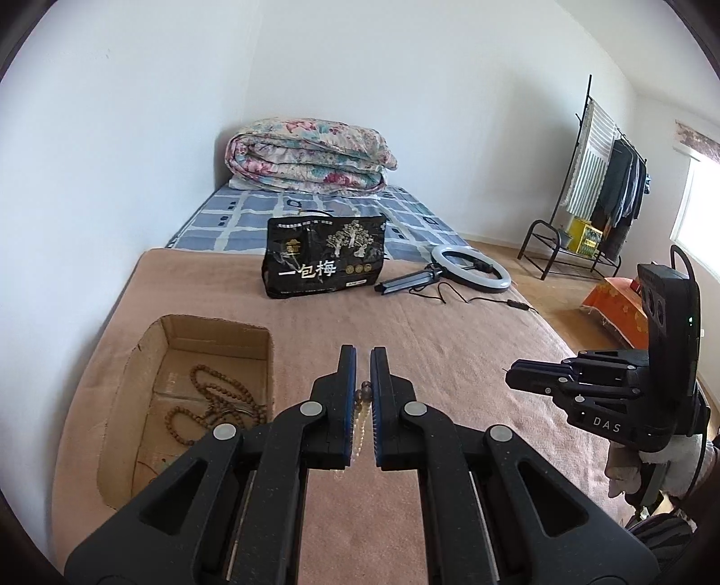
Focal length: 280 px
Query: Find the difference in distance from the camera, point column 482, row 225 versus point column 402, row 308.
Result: approximately 146.0 cm
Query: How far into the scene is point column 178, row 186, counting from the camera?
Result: approximately 63.9 cm
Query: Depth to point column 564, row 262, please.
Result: approximately 221.5 cm
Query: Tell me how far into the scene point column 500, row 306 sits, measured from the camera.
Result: approximately 63.5 cm
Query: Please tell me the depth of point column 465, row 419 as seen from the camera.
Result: approximately 34.1 cm
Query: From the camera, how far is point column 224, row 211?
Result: approximately 84.0 cm
